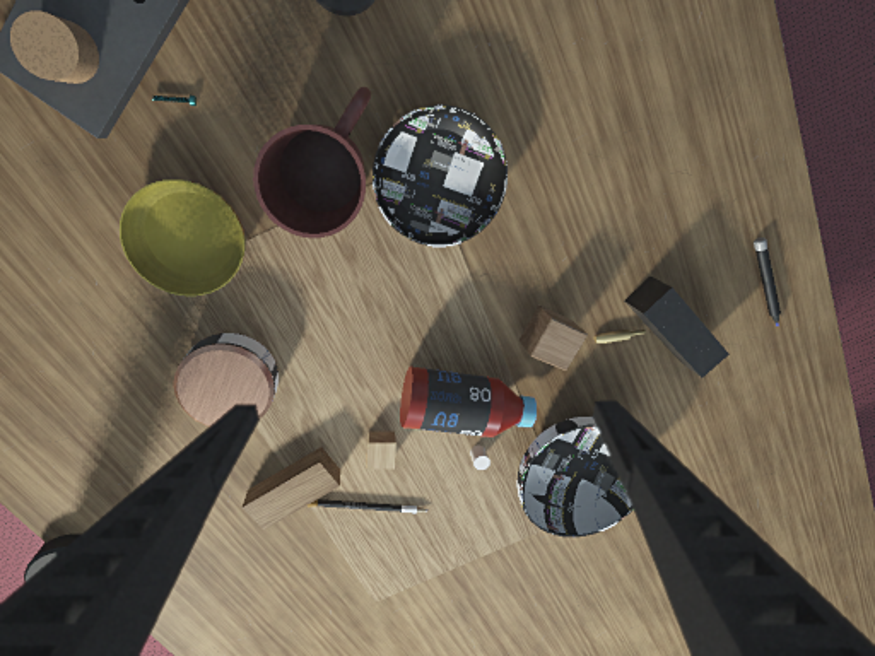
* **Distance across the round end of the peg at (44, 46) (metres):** 0.04
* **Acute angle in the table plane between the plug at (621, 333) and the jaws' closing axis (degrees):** 5
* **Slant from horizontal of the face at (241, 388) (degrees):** 0
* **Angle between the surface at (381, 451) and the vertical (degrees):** 88
